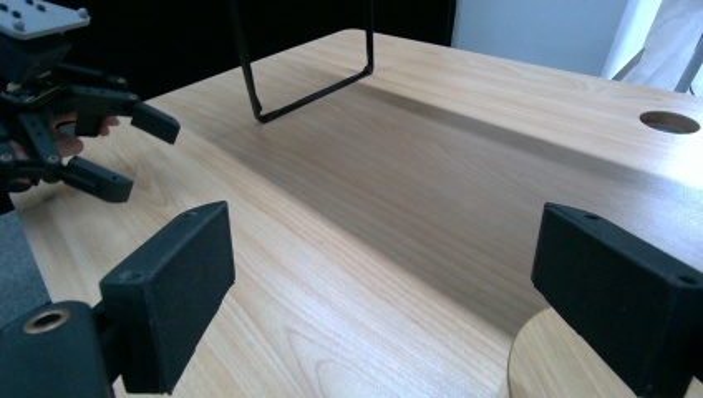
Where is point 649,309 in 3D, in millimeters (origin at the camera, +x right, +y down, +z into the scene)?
(53, 20, 64)

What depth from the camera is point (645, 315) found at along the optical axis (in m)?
0.065

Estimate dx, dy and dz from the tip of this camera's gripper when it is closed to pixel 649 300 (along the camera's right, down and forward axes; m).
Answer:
(0.045, 0.012, -0.048)

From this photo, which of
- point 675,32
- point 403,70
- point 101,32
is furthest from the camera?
point 675,32

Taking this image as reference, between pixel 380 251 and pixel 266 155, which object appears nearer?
pixel 380 251

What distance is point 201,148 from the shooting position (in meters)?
0.398

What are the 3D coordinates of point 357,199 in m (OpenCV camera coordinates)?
(0.006, 0.001, 0.310)

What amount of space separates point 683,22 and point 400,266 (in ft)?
10.817

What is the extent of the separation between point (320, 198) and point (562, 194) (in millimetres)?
202

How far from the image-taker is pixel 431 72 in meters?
0.517

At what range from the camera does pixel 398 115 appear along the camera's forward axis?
422mm

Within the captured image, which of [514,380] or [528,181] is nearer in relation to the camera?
[514,380]

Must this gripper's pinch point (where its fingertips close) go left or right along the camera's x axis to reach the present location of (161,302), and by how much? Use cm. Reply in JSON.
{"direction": "left", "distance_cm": 4.2}

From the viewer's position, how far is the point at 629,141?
1.145 ft

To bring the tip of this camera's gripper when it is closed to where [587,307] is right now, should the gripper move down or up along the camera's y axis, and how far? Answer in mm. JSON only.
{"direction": "down", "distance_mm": 17}

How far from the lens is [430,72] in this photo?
0.517 metres

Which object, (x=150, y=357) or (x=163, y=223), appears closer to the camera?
(x=150, y=357)

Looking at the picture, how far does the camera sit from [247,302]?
23.8 cm

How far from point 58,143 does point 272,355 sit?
241 millimetres

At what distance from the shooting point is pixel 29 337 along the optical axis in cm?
5.2

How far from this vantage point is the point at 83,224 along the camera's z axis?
1.026 ft

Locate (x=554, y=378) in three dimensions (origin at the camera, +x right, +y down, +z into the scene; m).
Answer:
(0.063, 0.056, 0.110)

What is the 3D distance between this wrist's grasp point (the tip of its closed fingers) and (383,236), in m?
0.166

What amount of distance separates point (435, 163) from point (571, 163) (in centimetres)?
12.2

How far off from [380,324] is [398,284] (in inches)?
1.25

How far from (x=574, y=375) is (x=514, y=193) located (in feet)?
0.697

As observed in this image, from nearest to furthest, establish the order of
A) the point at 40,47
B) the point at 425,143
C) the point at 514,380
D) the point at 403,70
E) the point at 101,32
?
1. the point at 514,380
2. the point at 40,47
3. the point at 425,143
4. the point at 403,70
5. the point at 101,32
